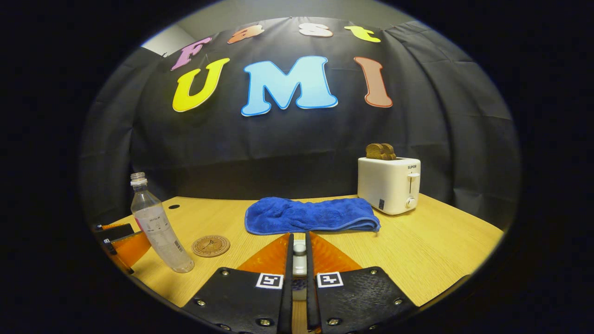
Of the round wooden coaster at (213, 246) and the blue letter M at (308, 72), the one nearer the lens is the round wooden coaster.
